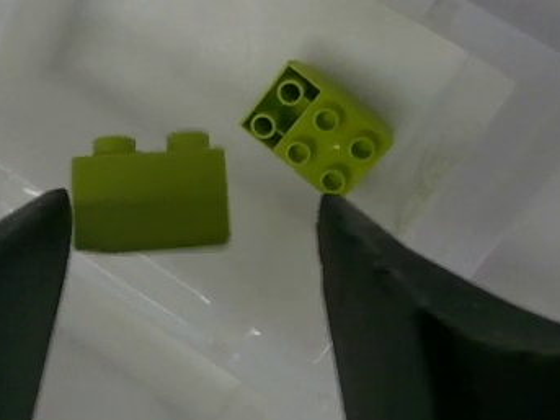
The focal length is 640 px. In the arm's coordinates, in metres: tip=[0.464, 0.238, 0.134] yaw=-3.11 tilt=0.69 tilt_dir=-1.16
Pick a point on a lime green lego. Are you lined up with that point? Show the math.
Lime green lego: at (306, 118)
Spot straight below the gripper: (192, 206)
Gap right in the image ≈ 0.011 m
Gap up in the image ≈ 0.002 m
Image right, in the arm's axes = (cos(yaw), sin(yaw)) = (cos(-3.11), sin(-3.11)) = (-1.000, -0.032)
Image up, in the arm's axes = (-sin(yaw), cos(yaw)) = (0.032, -1.000)
Move = gap right × image right + gap up × image up = 0.011 × (-1.000, -0.032) + 0.002 × (0.032, -1.000) = (-0.011, -0.002) m
Goal = tip + move = (0.464, 0.238) + (-0.011, -0.002) = (0.453, 0.236) m
Distance to move = √((-0.011)² + (-0.002)²) = 0.011 m
Lined up (within 0.02 m)? 0.011 < 0.02, so yes
